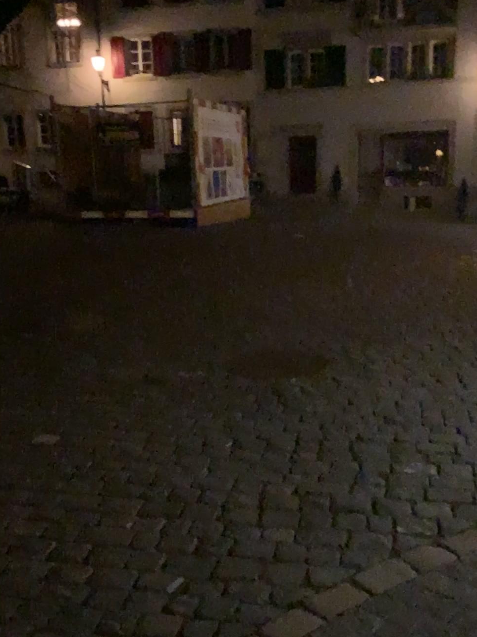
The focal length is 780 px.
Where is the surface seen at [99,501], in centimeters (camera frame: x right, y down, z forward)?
(-59, 78, 325)

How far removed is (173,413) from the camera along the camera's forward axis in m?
4.29

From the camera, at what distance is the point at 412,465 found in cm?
348

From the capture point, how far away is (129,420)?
418 cm

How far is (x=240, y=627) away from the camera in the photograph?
2.37 meters

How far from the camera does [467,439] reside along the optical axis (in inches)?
147

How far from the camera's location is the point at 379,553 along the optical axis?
2.76m

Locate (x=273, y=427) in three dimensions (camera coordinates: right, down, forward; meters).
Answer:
(0.18, 0.57, 4.03)

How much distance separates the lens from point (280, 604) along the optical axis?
8.13 ft

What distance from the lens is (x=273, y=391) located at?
4.59 m

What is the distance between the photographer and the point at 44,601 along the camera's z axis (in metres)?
2.53

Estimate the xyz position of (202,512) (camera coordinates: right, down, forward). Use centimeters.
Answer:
(-14, 80, 315)
